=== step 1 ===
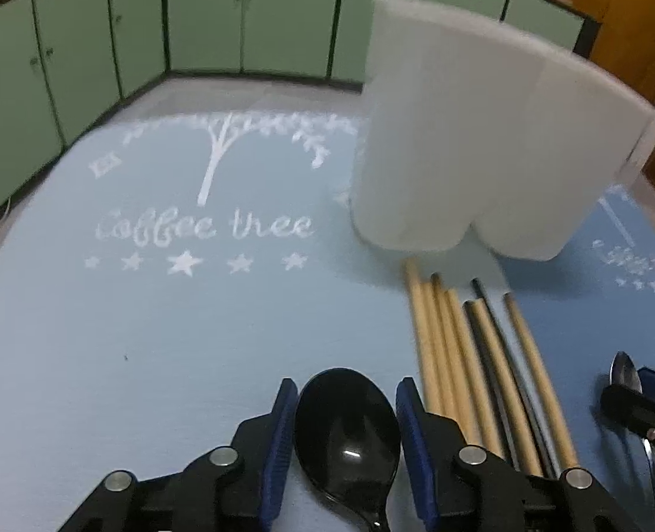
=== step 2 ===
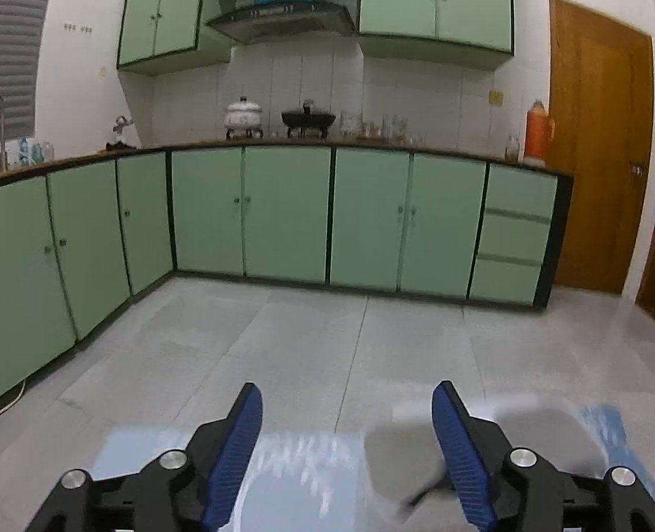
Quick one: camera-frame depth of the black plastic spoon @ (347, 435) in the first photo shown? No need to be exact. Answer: roughly 4 inches
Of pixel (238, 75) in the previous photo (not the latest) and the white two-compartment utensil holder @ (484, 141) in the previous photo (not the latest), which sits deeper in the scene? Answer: pixel (238, 75) in the previous photo (not the latest)
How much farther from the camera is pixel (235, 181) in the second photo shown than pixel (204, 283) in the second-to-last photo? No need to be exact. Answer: 65 inches
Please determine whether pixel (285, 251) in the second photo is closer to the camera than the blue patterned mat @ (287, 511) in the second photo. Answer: no
